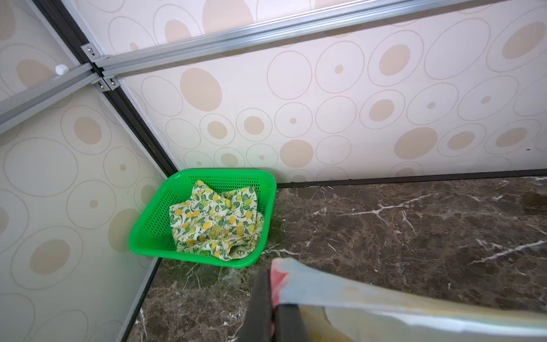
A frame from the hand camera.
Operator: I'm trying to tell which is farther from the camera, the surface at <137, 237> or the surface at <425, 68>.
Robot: The surface at <137, 237>
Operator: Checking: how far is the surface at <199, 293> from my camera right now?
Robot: 46.8 centimeters
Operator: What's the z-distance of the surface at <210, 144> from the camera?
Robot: 60.2 centimeters
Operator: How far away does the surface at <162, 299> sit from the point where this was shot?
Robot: 47.3 centimeters
